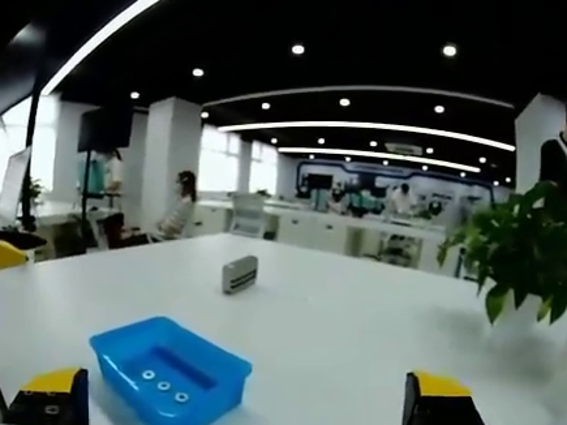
(1) Tell me the distance from the camera to pixel (155, 338). Roughly is fine. Write numbers in words.
Solution: thirty-two centimetres
(2) Give me the depth of pixel (85, 305). Roughly is fine. Write numbers in words.
Solution: forty-one centimetres
(3) Pixel (74, 168) is how far from the camera? Roughly is fine. Write numbers in words.
Solution: three hundred fifty-five centimetres
(4) is the camera less than 120 centimetres away from pixel (445, 317)
(yes/no)
Solution: yes
(5) Is it pixel (395, 170) or pixel (446, 296) that's closer to the camera?
Solution: pixel (446, 296)
(6) Let me know whether pixel (56, 270) is farther from the camera than 29 centimetres. (yes/no)
Solution: yes
(7) What's the distance between pixel (446, 296) and pixel (85, 305)? Roughly is fine. Write numbers in words.
Solution: ninety-four centimetres
